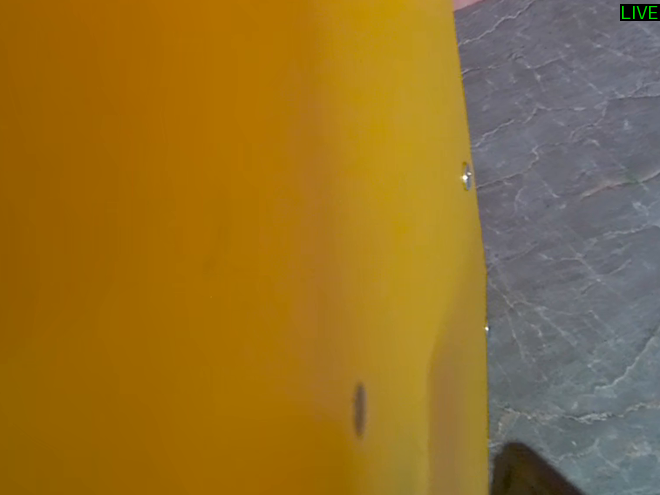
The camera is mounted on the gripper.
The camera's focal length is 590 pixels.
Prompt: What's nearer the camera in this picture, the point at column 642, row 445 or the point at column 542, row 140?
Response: The point at column 642, row 445 is nearer.

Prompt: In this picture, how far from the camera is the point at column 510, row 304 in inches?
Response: It's roughly 14.7 inches from the lens.

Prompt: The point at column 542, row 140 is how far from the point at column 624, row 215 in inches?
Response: About 2.6 inches, straight-line.

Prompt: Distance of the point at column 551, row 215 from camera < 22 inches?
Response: yes

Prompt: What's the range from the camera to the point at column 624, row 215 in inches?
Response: Roughly 15.2 inches from the viewpoint.

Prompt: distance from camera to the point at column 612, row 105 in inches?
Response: I'd say 16.6 inches.

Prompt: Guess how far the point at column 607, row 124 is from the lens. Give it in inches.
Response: Somewhere near 16.4 inches.

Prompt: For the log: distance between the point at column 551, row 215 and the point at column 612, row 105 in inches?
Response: Around 3.4 inches, point to point.

